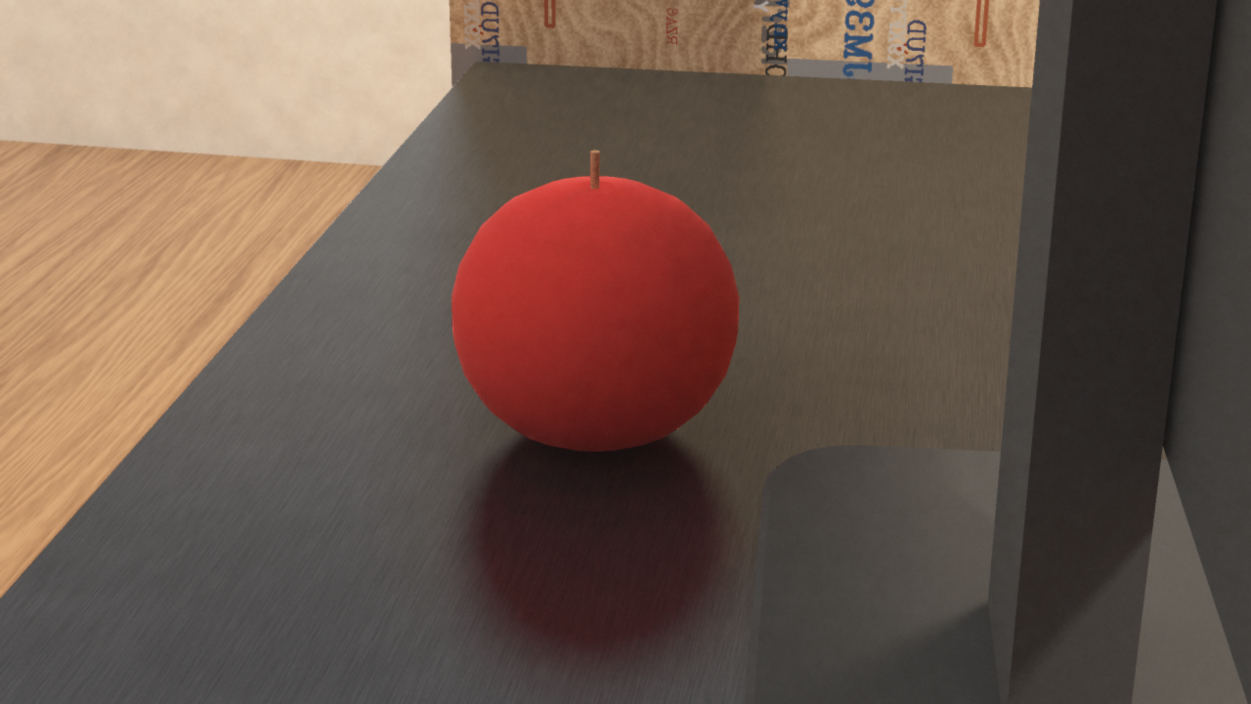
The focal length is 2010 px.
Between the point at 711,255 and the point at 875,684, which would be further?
the point at 711,255

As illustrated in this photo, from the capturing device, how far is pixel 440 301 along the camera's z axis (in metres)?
0.67

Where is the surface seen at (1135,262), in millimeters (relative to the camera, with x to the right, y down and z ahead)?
(95, -17, 375)

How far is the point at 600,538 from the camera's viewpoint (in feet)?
1.70

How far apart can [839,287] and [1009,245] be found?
0.08 meters

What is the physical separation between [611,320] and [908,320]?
0.16m

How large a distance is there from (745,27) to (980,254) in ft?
0.82

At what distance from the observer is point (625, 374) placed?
52.4 centimetres

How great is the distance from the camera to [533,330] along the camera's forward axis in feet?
1.72

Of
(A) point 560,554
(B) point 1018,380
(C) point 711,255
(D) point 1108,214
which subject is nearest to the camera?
(D) point 1108,214

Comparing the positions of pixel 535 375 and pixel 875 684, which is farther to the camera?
pixel 535 375

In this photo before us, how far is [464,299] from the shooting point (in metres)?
0.54

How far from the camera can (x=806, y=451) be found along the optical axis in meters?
0.54

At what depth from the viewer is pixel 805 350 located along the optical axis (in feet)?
2.07

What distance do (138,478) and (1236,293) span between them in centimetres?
31.9

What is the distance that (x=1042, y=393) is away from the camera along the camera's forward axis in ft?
1.27

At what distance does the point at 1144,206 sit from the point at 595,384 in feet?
0.62

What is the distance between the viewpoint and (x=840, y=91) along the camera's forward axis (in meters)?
0.90

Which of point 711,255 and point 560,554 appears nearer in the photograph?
point 560,554

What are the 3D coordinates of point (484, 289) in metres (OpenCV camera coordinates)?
(-0.037, -0.016, 0.533)

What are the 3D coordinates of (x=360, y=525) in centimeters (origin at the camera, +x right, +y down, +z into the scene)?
(-6.9, 4.5, 52.3)

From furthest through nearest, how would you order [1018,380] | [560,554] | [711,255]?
1. [711,255]
2. [560,554]
3. [1018,380]

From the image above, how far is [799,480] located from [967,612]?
0.07 m
